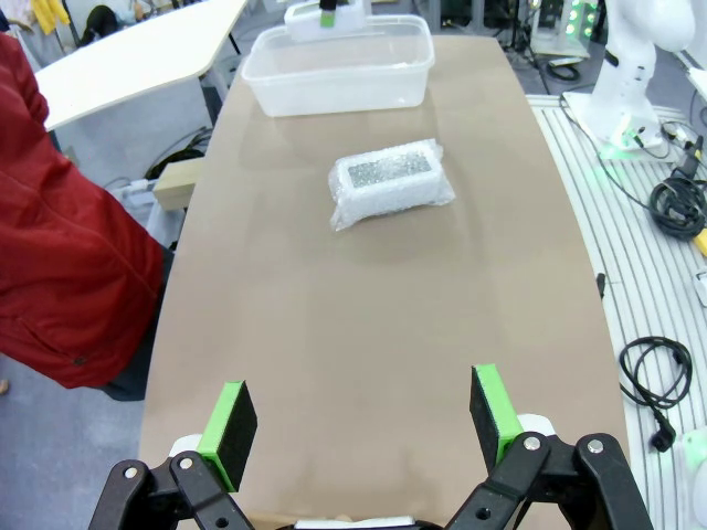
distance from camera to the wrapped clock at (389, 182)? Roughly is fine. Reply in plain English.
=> The camera sees the wrapped clock at (389, 182) at a depth of 20 in.
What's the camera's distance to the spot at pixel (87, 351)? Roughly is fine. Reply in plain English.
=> The spot at pixel (87, 351) appears at a camera distance of 22 in.
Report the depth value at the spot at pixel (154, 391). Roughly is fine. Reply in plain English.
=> The distance from the camera to the spot at pixel (154, 391) comes out to 18 in.
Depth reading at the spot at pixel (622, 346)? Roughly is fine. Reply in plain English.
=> The depth of the spot at pixel (622, 346) is 22 in.
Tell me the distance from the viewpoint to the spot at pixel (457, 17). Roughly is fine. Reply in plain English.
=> In this image, the depth of the spot at pixel (457, 17) is roughly 85 in.
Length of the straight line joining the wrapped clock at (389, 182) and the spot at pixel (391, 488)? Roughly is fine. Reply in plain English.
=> A straight line from the wrapped clock at (389, 182) to the spot at pixel (391, 488) would be 15 in long.
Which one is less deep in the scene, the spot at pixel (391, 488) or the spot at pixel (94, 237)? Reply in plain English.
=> Looking at the spot at pixel (391, 488) and the spot at pixel (94, 237), the camera sits closer to the spot at pixel (391, 488).
